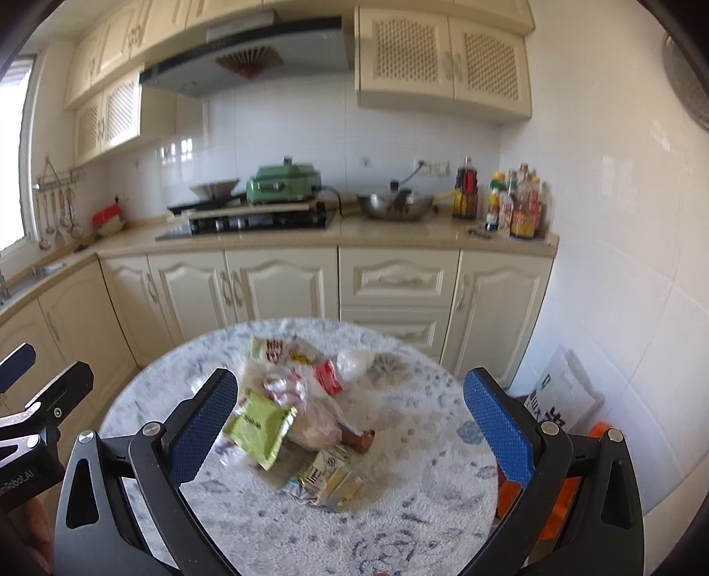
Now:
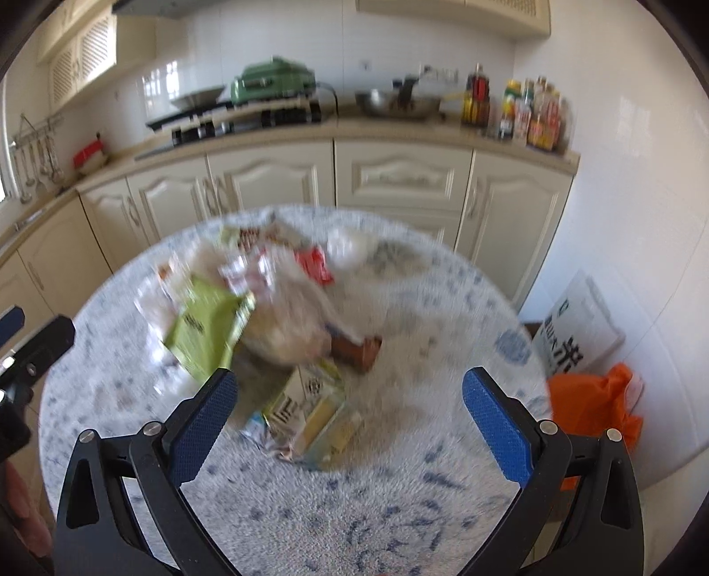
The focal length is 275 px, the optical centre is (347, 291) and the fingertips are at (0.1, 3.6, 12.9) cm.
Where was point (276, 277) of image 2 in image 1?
[307, 395]
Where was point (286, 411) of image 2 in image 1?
[314, 476]
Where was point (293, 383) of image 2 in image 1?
[318, 460]
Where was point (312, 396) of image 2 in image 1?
[330, 468]
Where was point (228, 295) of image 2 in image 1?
[277, 406]
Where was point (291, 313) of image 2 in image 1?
[317, 418]
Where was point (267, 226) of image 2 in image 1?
[289, 342]
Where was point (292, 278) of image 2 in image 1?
[317, 396]
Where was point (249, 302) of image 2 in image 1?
[292, 413]
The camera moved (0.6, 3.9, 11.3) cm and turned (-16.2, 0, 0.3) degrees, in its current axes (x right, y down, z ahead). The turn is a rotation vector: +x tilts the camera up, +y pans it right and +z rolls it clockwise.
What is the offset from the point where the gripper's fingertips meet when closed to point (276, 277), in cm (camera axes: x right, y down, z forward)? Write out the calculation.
Match in image 1: (307, 395)
Lens distortion: too large to triangulate
Depth ≈ 17.7 cm
Right of the camera = (x − centre x) × depth ÷ focal length = (276 − 347) × 17.7 ÷ 275 = -4.6 cm
Down from the camera = (y − centre y) × depth ÷ focal length = (277 − 291) × 17.7 ÷ 275 = -0.9 cm
From the fingertips = (right, down, depth) − fingertips = (-4.6, -0.9, 17.7) − (0.1, 3.6, 12.9) = (-4.7, -4.5, 4.8) cm
Between the fingers? no
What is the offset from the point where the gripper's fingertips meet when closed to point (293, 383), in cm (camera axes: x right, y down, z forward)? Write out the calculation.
Match in image 1: (318, 460)
Lens distortion: too large to triangulate
Depth ≈ 16.9 cm
Right of the camera ≈ -3.5 cm
Down from the camera ≈ 6.0 cm
From the fingertips = (right, down, depth) − fingertips = (-3.5, 6.0, 16.9) − (0.1, 3.6, 12.9) = (-3.6, 2.4, 4.0) cm
Between the fingers? no
